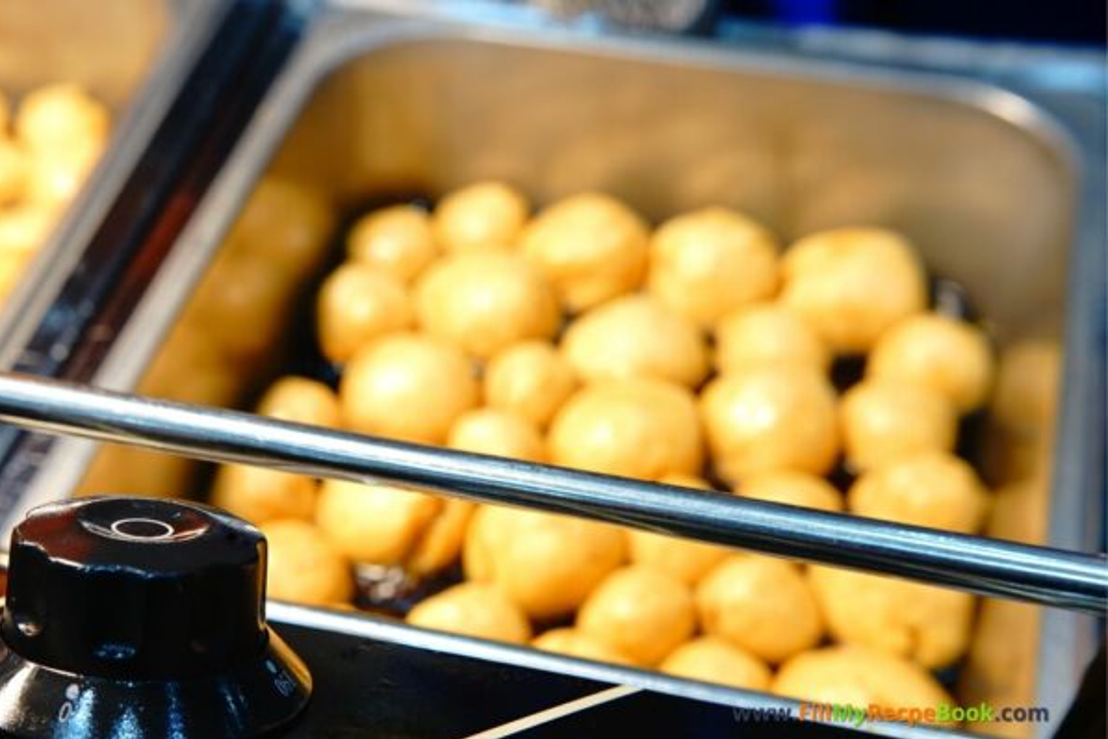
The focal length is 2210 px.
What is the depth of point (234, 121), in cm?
76.8
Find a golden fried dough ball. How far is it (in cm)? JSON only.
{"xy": [858, 678], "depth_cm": 60.3}
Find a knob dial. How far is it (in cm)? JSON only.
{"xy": [130, 632], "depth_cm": 37.5}
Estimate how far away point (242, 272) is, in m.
0.735
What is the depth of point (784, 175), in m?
0.796
